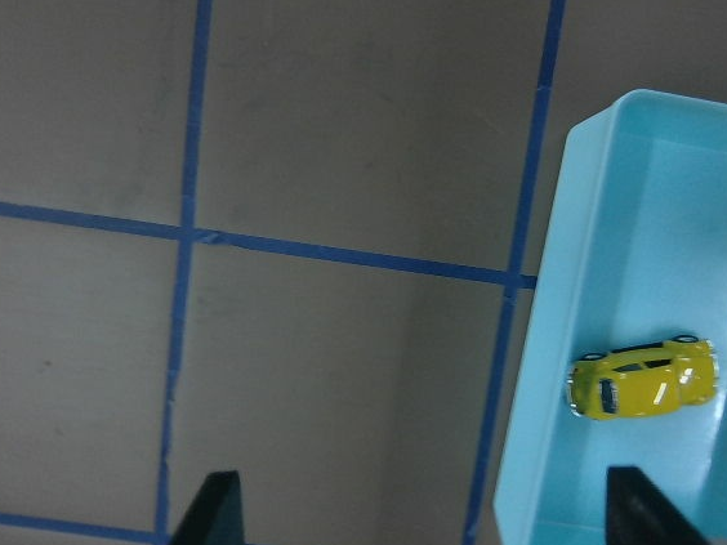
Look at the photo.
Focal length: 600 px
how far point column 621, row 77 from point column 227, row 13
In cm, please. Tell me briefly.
Point column 621, row 77 and point column 227, row 13 are 27.7cm apart.

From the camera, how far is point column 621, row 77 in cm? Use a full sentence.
The picture puts point column 621, row 77 at a depth of 40.9cm.

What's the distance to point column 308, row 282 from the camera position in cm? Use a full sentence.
The distance from the camera to point column 308, row 282 is 43.9cm.

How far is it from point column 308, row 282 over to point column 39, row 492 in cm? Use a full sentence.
Point column 308, row 282 and point column 39, row 492 sit about 26.9cm from each other.

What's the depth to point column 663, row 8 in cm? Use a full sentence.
By my estimate, point column 663, row 8 is 40.1cm from the camera.

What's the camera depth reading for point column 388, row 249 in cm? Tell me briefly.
Measured from the camera, point column 388, row 249 is 43.3cm away.

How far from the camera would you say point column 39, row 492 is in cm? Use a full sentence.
From where the picture was taken, point column 39, row 492 is about 47.1cm away.

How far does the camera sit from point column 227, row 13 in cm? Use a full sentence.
The distance between the lens and point column 227, row 13 is 40.7cm.

